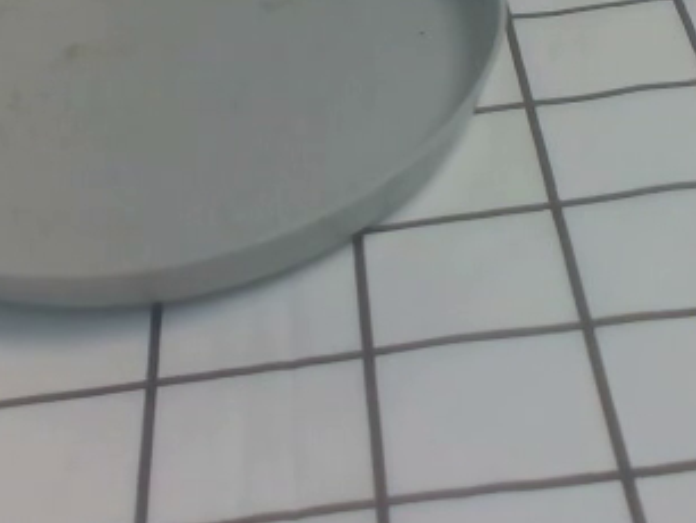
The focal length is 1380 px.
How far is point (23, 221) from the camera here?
0.353 meters

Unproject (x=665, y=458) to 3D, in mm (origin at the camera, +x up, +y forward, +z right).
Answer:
(-39, 278, 64)

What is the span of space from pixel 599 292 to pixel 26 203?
148mm

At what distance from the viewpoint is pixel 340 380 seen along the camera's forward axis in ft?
0.996

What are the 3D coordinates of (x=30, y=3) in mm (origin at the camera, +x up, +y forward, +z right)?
(80, 426, -98)

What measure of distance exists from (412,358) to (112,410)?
0.067 meters

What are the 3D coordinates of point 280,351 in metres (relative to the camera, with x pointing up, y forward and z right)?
(-0.020, 0.313, -0.015)

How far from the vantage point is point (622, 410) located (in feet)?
0.944

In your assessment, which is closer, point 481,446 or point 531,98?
point 481,446

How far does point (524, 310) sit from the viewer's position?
0.312 meters

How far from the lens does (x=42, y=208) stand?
35.6 centimetres

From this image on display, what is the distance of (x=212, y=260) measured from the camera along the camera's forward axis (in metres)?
0.314

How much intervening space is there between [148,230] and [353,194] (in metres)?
0.055

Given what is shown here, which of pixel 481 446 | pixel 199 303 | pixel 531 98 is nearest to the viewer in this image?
pixel 481 446

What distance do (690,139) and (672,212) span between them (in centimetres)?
2.8

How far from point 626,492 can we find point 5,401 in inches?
5.41

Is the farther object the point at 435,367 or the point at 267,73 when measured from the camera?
the point at 267,73

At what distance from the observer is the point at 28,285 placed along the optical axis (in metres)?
0.318

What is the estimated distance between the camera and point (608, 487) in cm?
27.4

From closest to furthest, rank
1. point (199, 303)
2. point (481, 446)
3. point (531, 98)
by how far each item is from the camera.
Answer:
point (481, 446)
point (199, 303)
point (531, 98)

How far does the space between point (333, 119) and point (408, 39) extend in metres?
0.039

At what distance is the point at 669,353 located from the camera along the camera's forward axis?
0.297m
